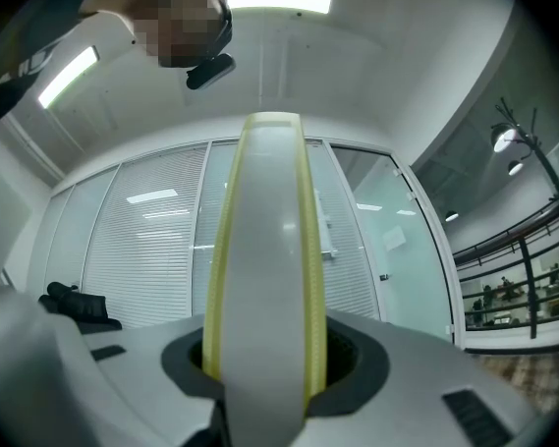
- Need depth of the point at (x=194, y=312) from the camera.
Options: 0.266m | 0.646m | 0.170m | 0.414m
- 0.646m
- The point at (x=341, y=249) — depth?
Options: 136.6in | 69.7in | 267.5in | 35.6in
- 35.6in
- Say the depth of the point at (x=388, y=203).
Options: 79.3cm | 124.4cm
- 124.4cm
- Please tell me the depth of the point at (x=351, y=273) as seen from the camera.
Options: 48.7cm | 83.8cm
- 83.8cm
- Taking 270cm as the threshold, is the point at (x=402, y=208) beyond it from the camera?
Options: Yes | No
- No
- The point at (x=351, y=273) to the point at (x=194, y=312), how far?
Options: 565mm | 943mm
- 943mm
